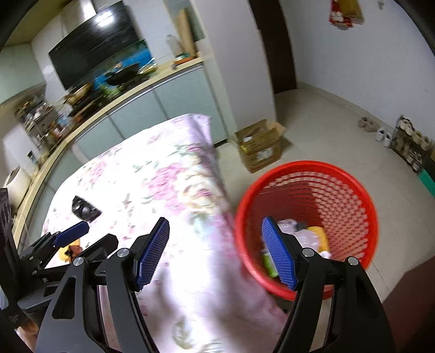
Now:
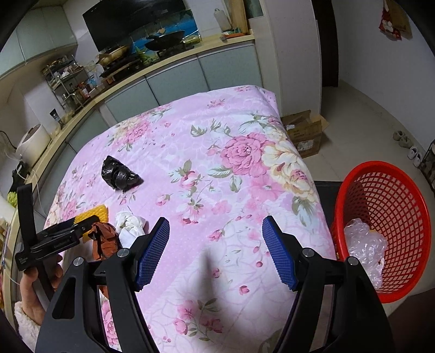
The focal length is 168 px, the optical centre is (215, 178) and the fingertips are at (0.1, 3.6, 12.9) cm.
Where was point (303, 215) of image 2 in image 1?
[198, 226]
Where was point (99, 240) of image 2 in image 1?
[71, 256]
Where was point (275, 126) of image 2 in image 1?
[192, 153]
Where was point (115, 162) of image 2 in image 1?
[80, 200]
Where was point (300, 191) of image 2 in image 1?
[200, 206]
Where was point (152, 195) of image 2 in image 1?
[106, 223]
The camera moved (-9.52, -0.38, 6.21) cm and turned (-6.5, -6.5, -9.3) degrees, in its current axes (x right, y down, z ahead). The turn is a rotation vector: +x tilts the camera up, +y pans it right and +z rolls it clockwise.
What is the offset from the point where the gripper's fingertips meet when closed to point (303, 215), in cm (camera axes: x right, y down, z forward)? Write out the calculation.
Match in image 1: (198, 226)
Lens distortion: too large to triangulate
Estimated depth ≈ 15.1 cm
Right of the camera ≈ 8.9 cm
Down from the camera ≈ 3.8 cm
Offset = (right, down, depth) - fingertips = (8.9, 3.8, 15.1) - (0.1, 3.6, 12.9) = (8.8, 0.2, 2.2) cm
Between the fingers? no
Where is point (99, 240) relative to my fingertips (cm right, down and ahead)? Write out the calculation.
Match in image 1: (71, 256)
Lens distortion: too large to triangulate
Estimated depth ≈ 14.7 cm
Right of the camera ≈ -13.3 cm
Down from the camera ≈ 7.1 cm
Offset = (right, down, depth) - fingertips = (-13.3, 7.1, 14.7) - (0.1, 3.6, 12.9) = (-13.4, 3.5, 1.8) cm
Between the fingers? no
